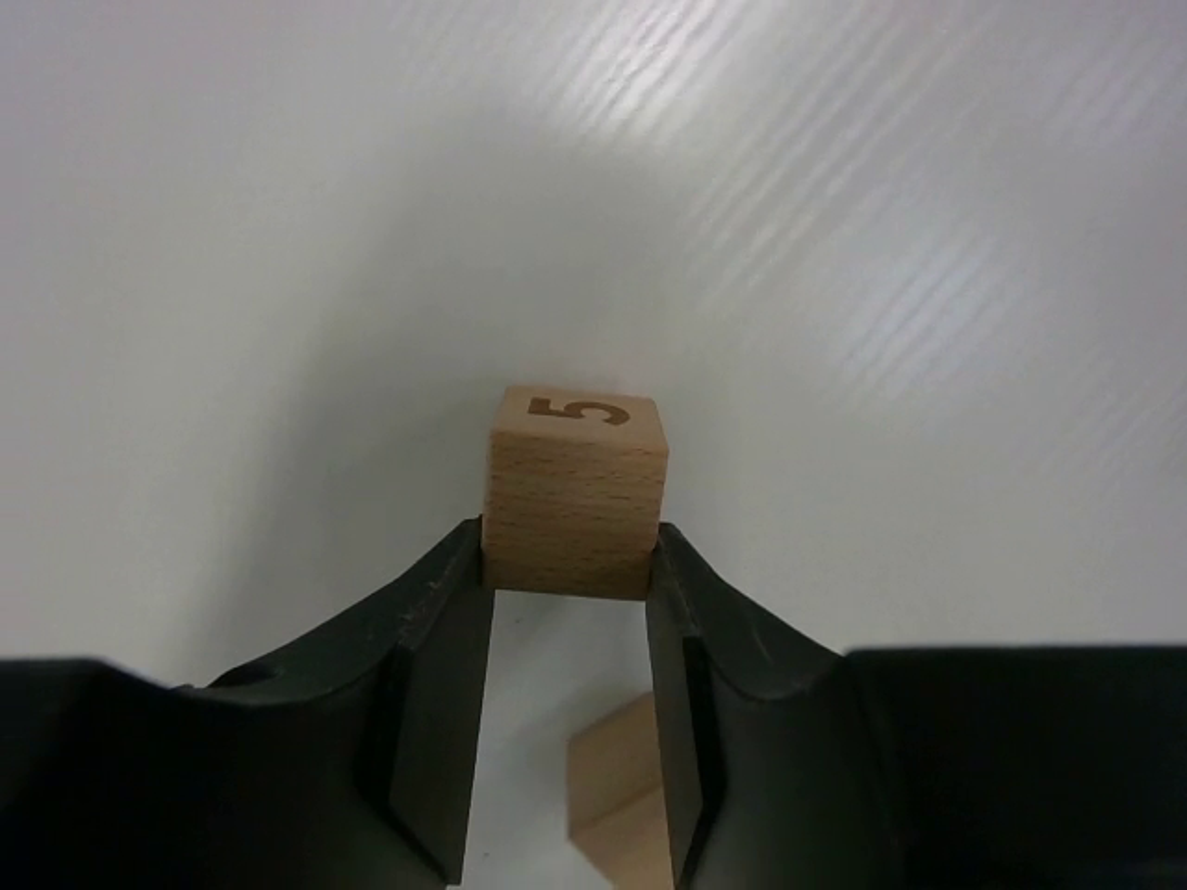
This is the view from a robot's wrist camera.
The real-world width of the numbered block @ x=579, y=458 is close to 0.029 m.
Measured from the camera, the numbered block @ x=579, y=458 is 0.120 m away.
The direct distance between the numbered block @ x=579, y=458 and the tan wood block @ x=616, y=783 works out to 0.084 m.
